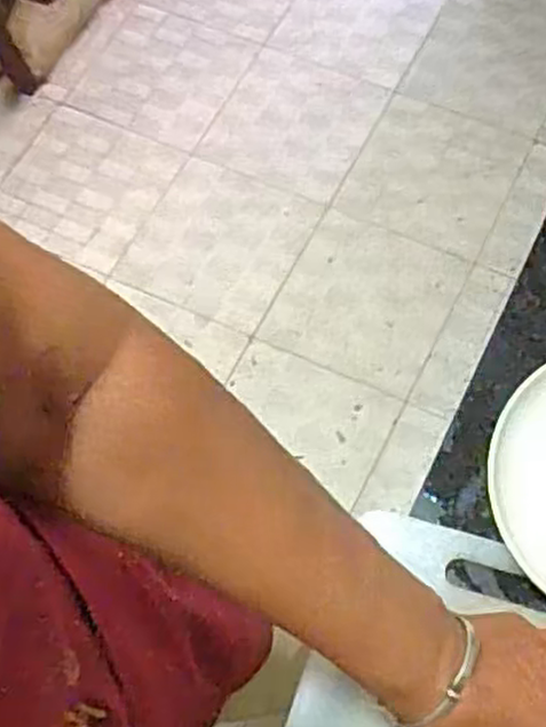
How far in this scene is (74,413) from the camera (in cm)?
30.9

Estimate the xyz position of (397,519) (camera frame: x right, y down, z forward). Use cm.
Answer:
(8.4, 10.4, 52.8)

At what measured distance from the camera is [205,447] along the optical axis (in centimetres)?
32.9

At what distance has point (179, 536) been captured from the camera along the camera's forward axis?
1.101 feet

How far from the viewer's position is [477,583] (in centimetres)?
50.1

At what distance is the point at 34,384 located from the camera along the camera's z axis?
11.79 inches

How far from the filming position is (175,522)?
33.2cm

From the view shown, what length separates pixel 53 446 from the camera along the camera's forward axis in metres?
0.316

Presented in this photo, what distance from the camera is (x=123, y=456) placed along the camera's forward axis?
31.8 cm

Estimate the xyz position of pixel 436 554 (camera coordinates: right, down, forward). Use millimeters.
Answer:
(107, 126, 514)

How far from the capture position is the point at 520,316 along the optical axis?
58.1 centimetres

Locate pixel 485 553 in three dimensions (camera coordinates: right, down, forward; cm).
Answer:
(13.8, 12.4, 50.6)
